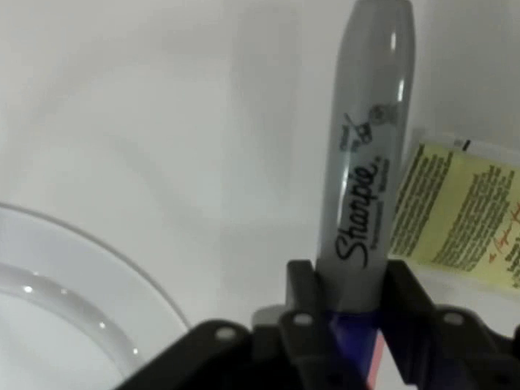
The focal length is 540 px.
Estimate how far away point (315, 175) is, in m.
0.193
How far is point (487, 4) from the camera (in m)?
0.164
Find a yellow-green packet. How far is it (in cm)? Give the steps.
Position in the image: (493, 217)
Endpoints: (471, 278), (505, 161)
Span in pixels = √((505 - 471)² + (278 - 161)²) = 122 px
Real span ≈ 4.8 cm
Distance from the camera = focal length · real span / span in pixels = 540 · 4.8 / 122 = 21.2 cm
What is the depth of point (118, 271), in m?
0.214
